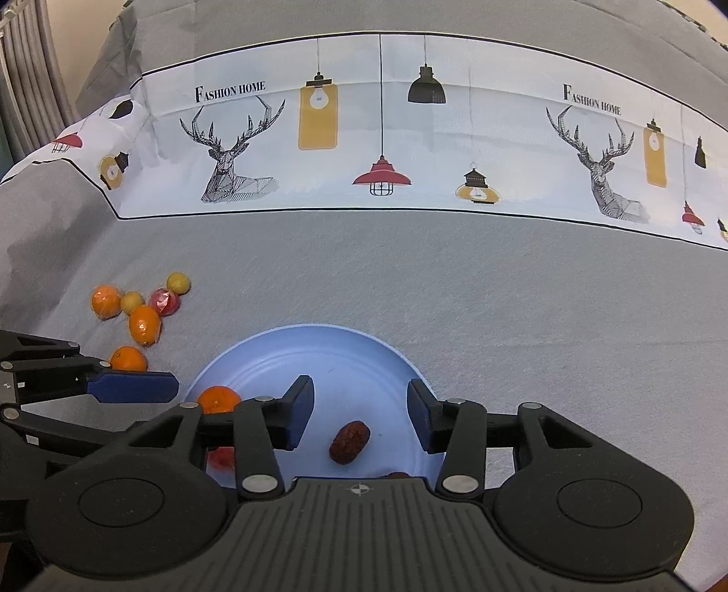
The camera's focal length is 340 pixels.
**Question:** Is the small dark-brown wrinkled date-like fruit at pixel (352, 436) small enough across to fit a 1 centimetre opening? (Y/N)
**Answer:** N

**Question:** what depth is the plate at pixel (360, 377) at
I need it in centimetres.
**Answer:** 26.5 centimetres

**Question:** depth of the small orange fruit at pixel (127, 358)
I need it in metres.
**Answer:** 0.259 metres

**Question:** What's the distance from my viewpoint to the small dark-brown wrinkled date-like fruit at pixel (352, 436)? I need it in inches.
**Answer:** 8.7 inches

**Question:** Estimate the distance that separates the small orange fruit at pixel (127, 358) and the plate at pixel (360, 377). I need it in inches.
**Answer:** 8.5 inches

